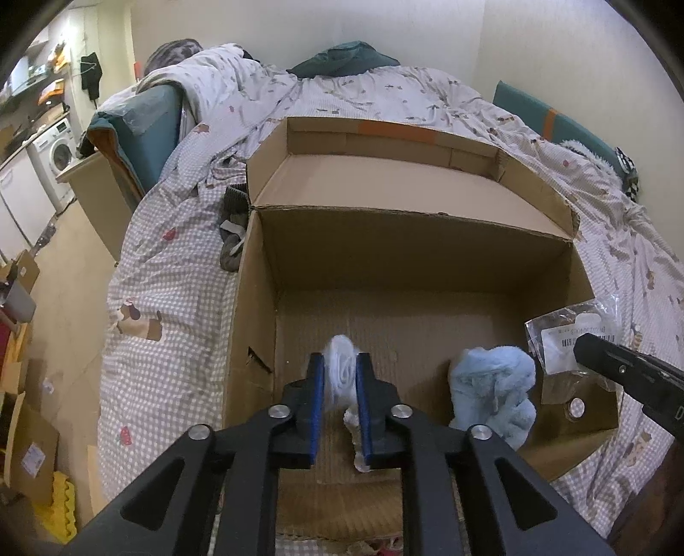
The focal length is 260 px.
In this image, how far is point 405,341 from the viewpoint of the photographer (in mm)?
228

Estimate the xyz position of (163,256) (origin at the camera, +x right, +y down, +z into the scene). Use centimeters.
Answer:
(-22.7, -4.4, 28.4)

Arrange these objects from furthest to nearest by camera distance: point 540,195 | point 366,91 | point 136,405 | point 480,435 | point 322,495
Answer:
1. point 366,91
2. point 540,195
3. point 136,405
4. point 322,495
5. point 480,435

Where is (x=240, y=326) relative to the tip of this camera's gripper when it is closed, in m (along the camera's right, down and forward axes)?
(-0.050, -0.017, -0.003)

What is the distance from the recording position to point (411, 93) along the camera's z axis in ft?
2.756

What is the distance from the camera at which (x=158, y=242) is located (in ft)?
0.951

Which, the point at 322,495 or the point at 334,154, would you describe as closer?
the point at 322,495

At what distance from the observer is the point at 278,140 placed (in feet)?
0.759

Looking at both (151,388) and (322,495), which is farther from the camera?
(151,388)

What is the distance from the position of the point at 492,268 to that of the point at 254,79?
3.471ft

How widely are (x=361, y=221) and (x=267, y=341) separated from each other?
10.9 centimetres

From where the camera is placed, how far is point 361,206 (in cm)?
16.1

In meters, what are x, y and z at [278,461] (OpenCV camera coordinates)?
(-0.017, 0.049, 0.064)

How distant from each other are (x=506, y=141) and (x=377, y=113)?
460 millimetres

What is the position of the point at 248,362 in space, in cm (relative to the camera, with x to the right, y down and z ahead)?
(-5.1, 4.0, 13.7)

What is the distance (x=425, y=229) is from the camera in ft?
0.566

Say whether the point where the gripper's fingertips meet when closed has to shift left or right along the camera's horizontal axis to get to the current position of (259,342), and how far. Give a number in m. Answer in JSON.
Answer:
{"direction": "left", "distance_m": 0.052}

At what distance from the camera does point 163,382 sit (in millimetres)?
201

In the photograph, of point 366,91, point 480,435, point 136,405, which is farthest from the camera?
point 366,91

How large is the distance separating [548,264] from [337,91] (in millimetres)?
1047

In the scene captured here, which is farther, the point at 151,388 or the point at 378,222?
the point at 151,388

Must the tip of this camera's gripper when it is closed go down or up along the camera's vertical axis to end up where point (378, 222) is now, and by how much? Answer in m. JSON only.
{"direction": "up", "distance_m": 0.080}

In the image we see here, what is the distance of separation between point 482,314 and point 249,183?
246 mm

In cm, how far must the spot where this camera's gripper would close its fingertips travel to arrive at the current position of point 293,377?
9.3

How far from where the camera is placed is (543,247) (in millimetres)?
183

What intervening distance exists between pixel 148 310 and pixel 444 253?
0.307 meters

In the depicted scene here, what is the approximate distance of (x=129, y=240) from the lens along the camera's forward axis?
30.0 cm
